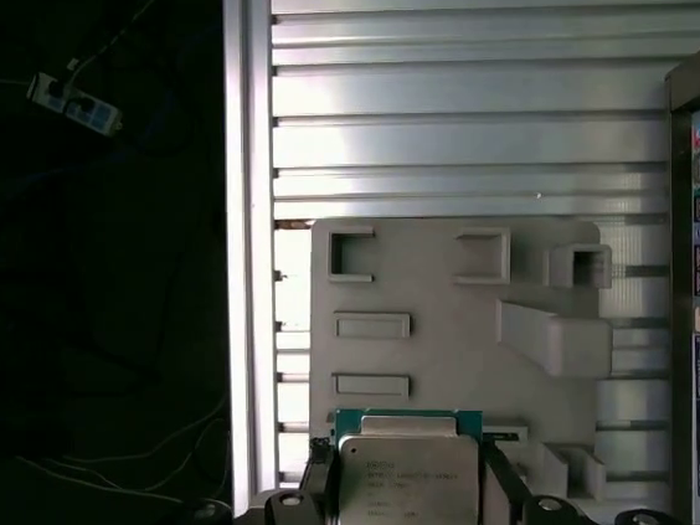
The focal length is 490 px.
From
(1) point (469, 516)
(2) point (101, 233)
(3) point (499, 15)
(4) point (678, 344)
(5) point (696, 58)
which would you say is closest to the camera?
(1) point (469, 516)

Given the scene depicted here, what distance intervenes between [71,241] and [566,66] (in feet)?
3.990

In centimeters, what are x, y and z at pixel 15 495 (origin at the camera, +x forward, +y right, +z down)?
(125.9, -86.8, 60.6)

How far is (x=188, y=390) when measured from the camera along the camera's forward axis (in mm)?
1221

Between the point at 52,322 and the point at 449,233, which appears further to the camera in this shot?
the point at 52,322

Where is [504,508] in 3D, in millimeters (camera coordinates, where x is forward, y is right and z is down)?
(118, 38, 61)

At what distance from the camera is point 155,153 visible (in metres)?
1.219

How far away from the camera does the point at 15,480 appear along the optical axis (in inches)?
49.50

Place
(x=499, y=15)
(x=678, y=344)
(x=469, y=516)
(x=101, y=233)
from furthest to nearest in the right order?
1. (x=101, y=233)
2. (x=499, y=15)
3. (x=678, y=344)
4. (x=469, y=516)

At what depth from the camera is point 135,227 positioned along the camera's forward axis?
122.2cm

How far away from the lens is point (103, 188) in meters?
1.226

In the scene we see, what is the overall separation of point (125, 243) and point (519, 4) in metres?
1.098

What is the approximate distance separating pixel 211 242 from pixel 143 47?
0.504 meters

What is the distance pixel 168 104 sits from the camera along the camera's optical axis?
1.218 metres

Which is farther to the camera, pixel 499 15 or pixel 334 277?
pixel 499 15

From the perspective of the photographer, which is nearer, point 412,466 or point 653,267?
point 412,466

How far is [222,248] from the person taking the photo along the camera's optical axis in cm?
121.2

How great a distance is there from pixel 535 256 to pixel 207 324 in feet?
3.255

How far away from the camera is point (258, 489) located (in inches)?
15.12

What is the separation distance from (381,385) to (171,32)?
1.168m

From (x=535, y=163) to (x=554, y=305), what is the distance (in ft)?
0.359

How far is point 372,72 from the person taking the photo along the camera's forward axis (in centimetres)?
38.3

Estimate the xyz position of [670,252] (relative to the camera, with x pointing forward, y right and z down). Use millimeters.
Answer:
(351, 234, -7)
